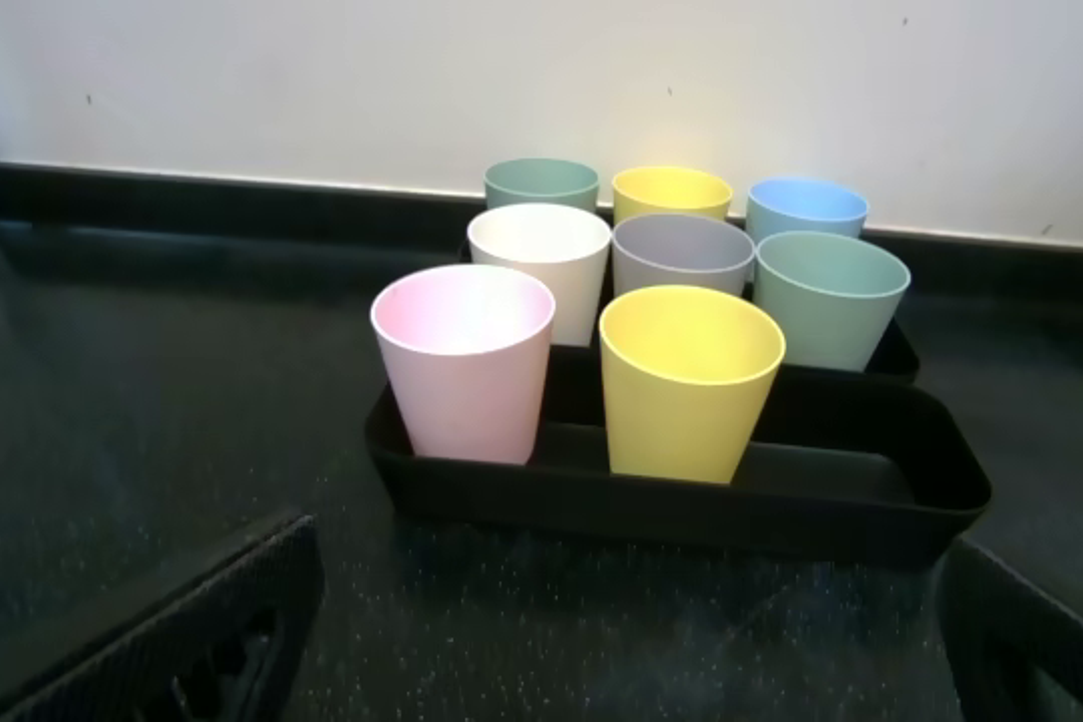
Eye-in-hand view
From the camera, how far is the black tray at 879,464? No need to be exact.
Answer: around 33cm
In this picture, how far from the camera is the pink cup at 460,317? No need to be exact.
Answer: around 29cm
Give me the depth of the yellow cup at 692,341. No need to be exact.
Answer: around 29cm
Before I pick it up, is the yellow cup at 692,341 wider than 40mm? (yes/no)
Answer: yes
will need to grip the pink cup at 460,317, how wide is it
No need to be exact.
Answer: around 7cm
